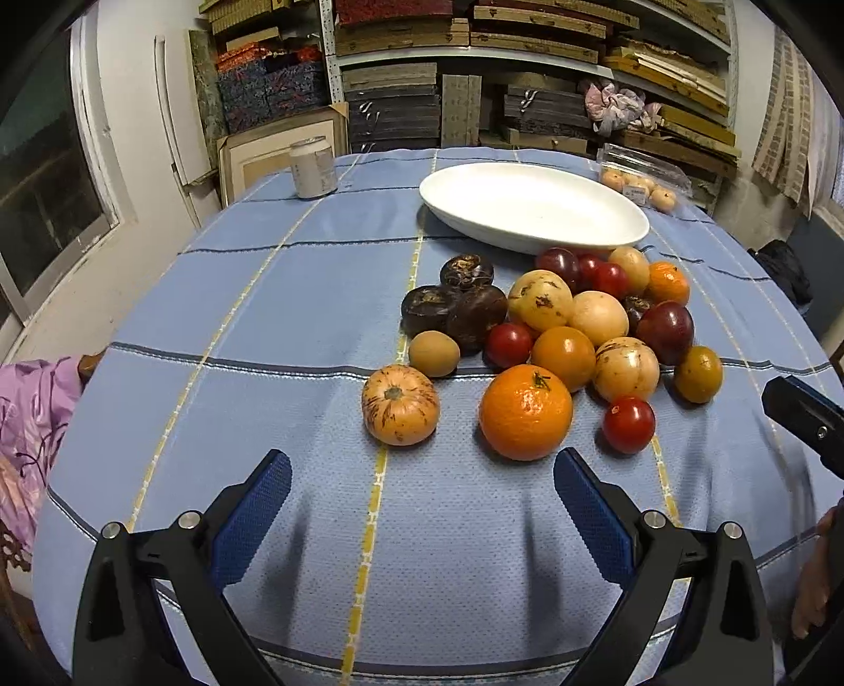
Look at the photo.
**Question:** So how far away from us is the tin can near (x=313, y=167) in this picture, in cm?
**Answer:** 38.3 centimetres.

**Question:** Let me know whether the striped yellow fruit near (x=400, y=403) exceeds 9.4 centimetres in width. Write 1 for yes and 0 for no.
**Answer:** 0

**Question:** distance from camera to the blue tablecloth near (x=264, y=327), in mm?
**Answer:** 234 millimetres.

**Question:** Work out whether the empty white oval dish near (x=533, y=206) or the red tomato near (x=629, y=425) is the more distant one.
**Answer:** The empty white oval dish.

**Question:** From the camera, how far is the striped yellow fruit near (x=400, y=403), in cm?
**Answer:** 14.9 centimetres.

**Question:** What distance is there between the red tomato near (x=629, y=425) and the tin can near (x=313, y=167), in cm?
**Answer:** 46.9 centimetres.

